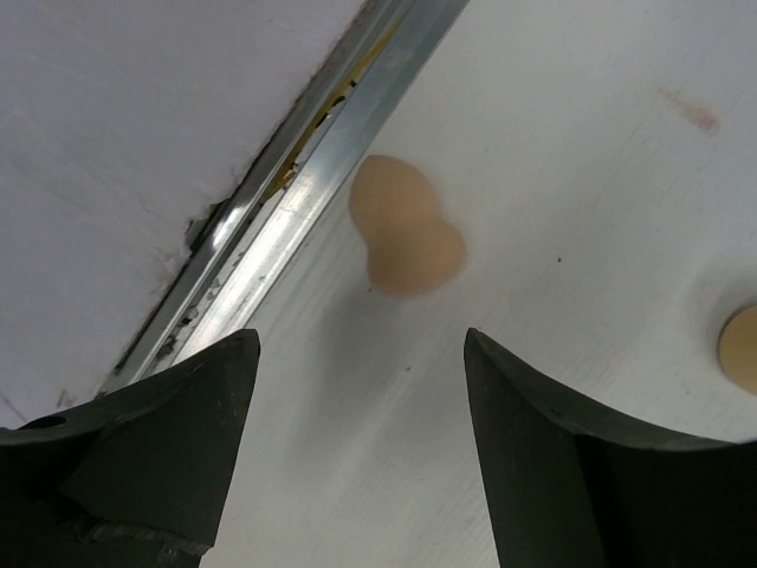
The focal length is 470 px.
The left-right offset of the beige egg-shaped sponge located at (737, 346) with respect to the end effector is 5.8 inches to the right.
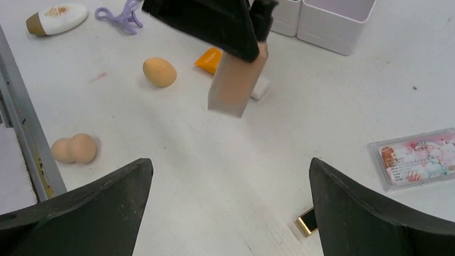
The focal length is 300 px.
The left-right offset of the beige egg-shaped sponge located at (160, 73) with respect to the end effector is 4.4 inches to the left.
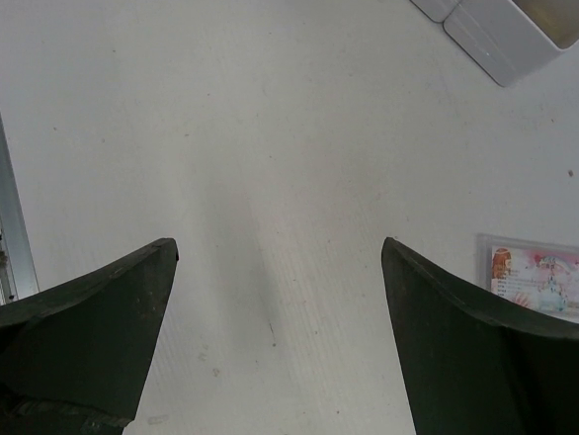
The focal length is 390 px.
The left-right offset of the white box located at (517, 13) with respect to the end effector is 7.4 inches to the right.
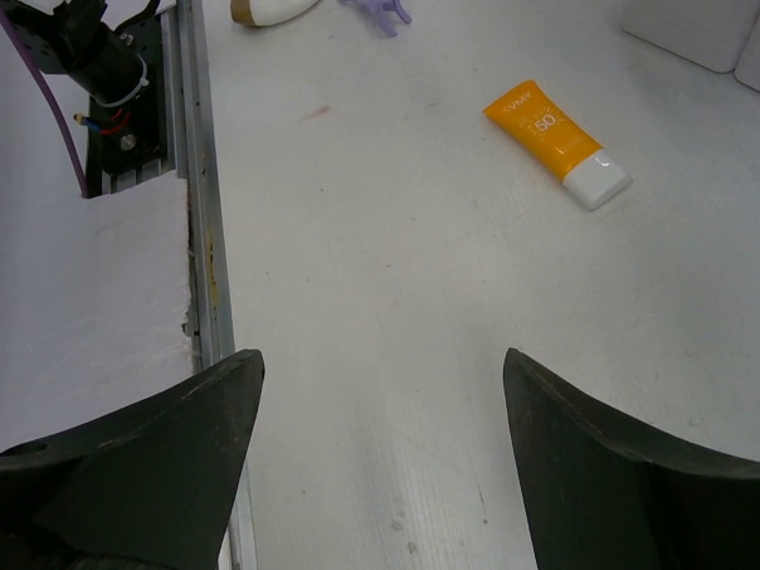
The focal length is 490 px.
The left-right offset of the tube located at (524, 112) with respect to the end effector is 3.6 inches to the right.
